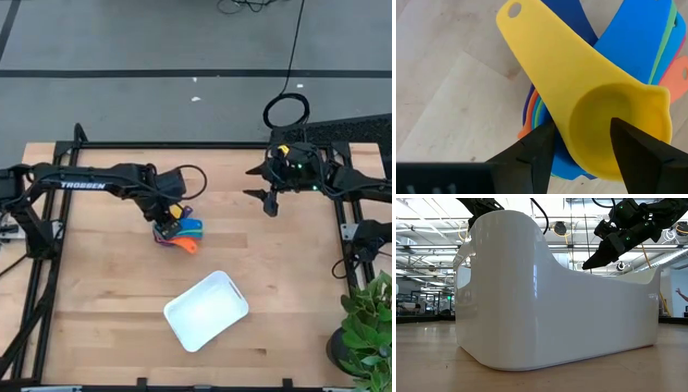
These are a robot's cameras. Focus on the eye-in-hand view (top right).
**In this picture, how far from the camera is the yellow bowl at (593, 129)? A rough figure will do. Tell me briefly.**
Estimated at 11 centimetres.

